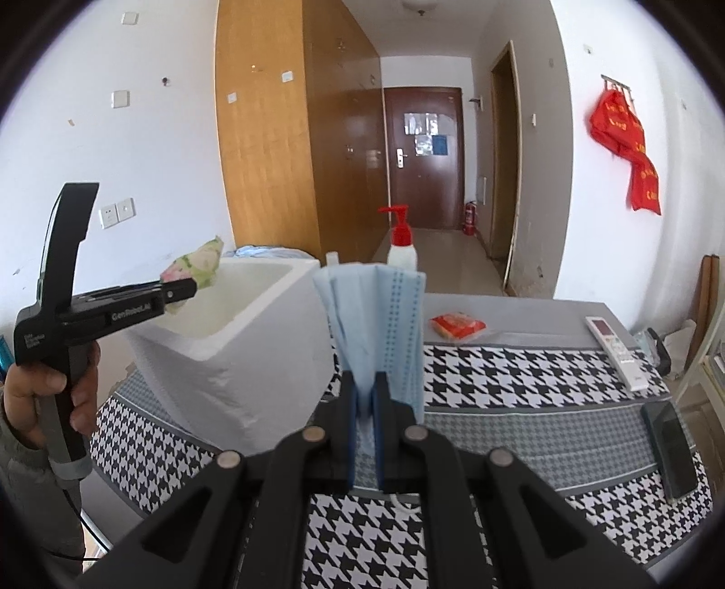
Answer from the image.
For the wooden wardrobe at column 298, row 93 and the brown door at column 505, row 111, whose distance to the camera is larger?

brown door

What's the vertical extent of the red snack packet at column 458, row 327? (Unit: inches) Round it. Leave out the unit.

1

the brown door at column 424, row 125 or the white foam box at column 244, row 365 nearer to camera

white foam box

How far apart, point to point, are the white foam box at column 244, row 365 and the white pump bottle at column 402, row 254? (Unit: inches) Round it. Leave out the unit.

10

